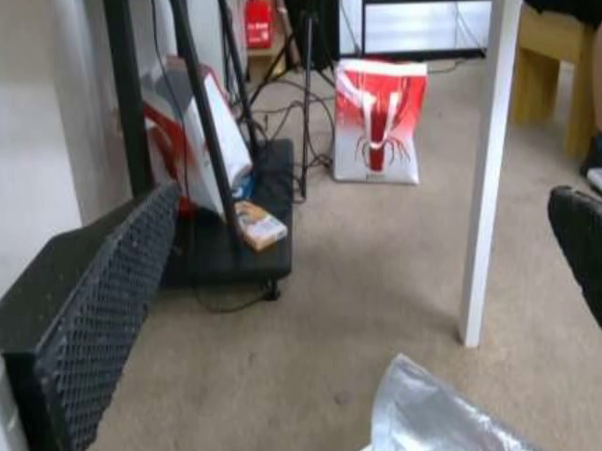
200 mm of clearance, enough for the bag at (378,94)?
Nope
